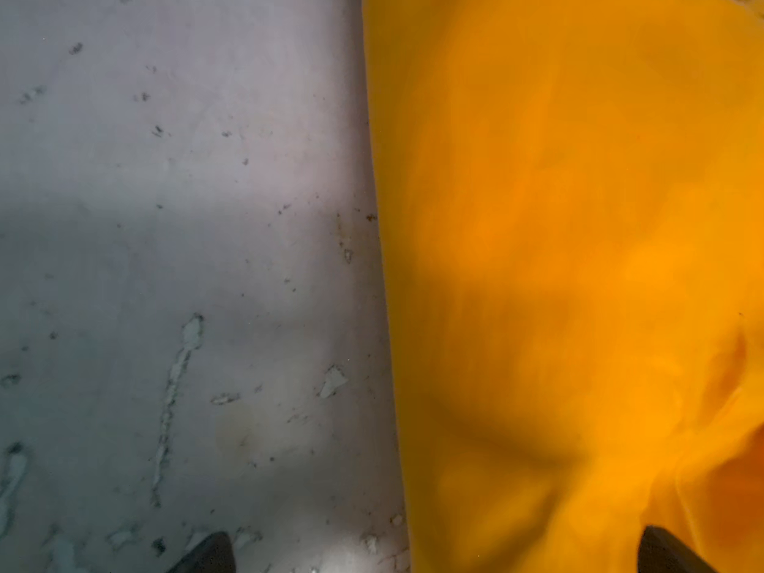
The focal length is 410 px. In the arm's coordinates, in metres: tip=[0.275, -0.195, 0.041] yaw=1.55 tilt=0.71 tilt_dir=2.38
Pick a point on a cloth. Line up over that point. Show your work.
Cloth: pixel (664, 289)
Spot straight below the gripper: (375, 492)
Error right in the picture ≈ 0.061 m
Error up in the picture ≈ 0.055 m
Picture right, in the arm's axes = (cos(yaw), sin(yaw)) = (cos(1.55), sin(1.55)) = (0.021, 1.000)
Picture up, in the arm's axes = (-sin(yaw), cos(yaw)) = (-1.000, 0.021)
Move = error right × picture right + error up × picture up = 0.061 × (0.021, 1.000) + 0.055 × (-1.000, 0.021) = (-0.054, 0.062) m
New position = tip + move = (0.275, -0.195) + (-0.054, 0.062) = (0.221, -0.133) m
Distance to move = √((-0.054)² + 0.062²) = 0.082 m
Lined up to begin with (within 0.02 m)? 0.082 ≥ 0.02, so no
